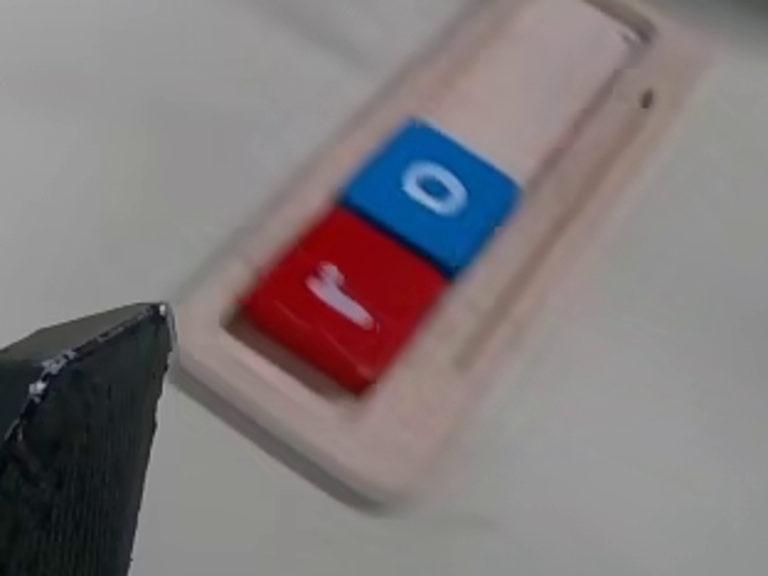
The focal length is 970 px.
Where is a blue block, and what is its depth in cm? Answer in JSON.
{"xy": [424, 190], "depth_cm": 20.9}
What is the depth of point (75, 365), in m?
0.076
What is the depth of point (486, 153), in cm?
22.3
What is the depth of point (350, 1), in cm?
24.2
